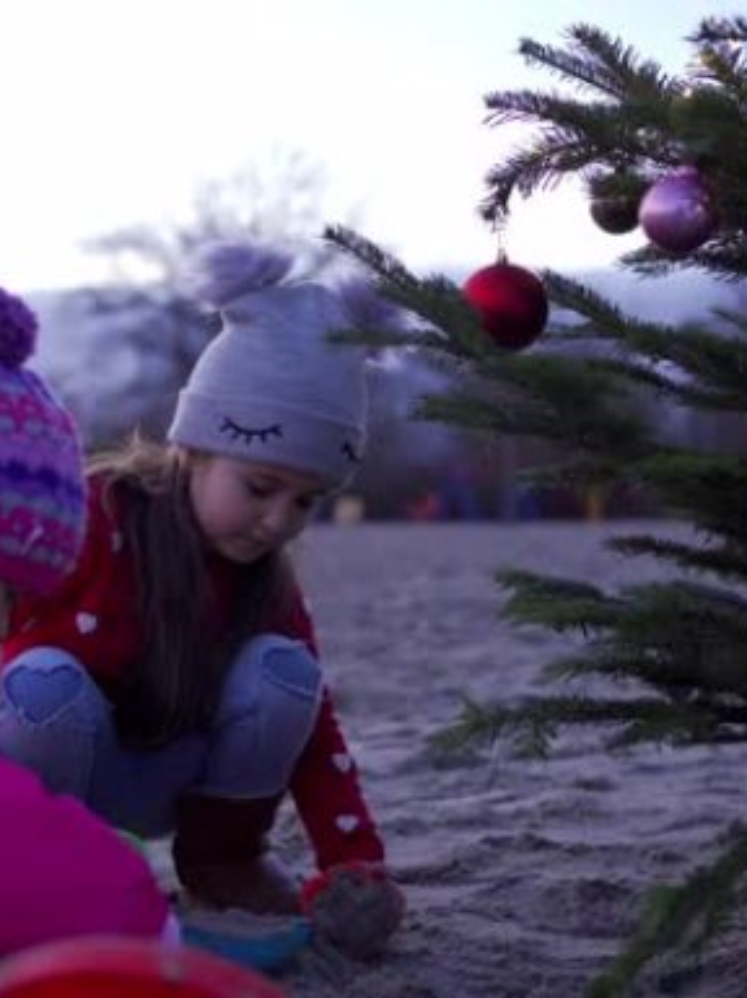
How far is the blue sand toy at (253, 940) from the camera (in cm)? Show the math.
Edges: (179, 933), (310, 943)
Real size ~ 18.9 cm
Size in pixels = sqrt((310 - 179)**2 + (943 - 933)**2) = 131 px
Focal length ~ 1860 px
Distance = focal length * real size / size in pixels = 1860 * 18.9 / 131 = 268.4 cm
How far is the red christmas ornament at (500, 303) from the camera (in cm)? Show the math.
Edges: (487, 264), (534, 343)
Real size ~ 11.9 cm
Size in pixels = sqrt((534 - 487)**2 + (343 - 264)**2) = 92 px
Distance = focal length * real size / size in pixels = 1860 * 11.9 / 92 = 240.6 cm
